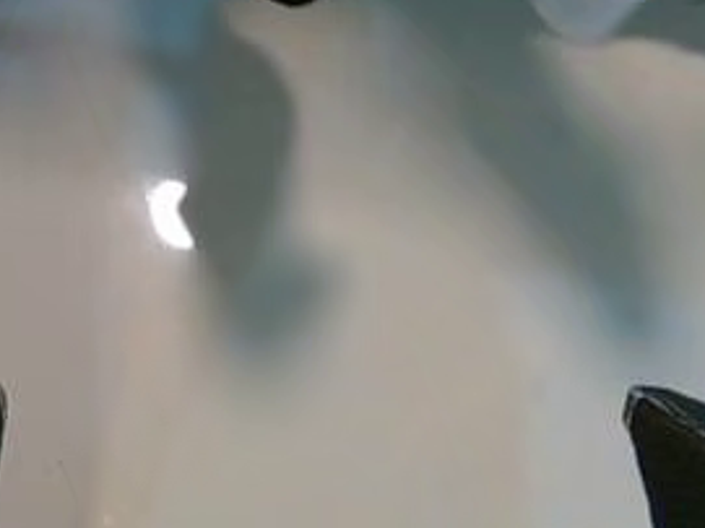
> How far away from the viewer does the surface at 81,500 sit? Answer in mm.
Depth: 672 millimeters.
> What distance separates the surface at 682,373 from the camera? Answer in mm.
Depth: 749 millimeters.
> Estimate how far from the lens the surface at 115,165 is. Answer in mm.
Depth: 709 millimeters.
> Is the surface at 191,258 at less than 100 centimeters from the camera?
yes
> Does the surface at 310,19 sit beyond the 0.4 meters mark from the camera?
yes
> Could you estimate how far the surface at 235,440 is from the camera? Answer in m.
Its depth is about 0.693 meters.
